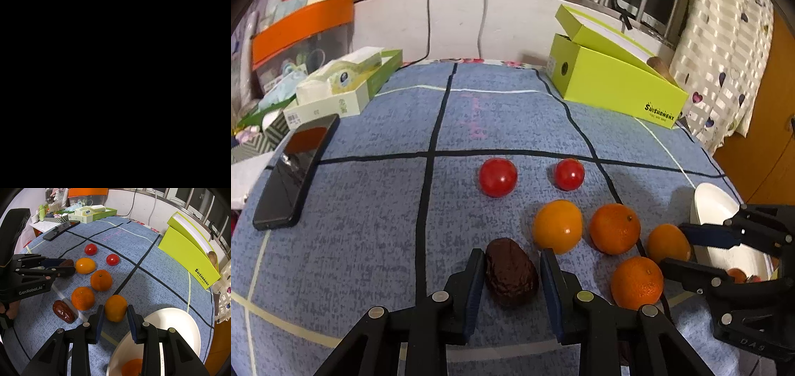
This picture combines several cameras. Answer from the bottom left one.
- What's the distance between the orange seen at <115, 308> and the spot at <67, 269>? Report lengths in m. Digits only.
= 0.105
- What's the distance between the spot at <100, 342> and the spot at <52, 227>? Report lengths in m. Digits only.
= 0.515
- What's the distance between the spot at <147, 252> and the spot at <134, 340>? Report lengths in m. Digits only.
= 0.234
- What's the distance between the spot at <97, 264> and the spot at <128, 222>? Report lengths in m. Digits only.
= 0.333
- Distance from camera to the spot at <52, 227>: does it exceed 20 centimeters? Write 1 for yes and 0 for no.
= 1
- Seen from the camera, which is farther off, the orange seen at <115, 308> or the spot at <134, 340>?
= orange seen at <115, 308>
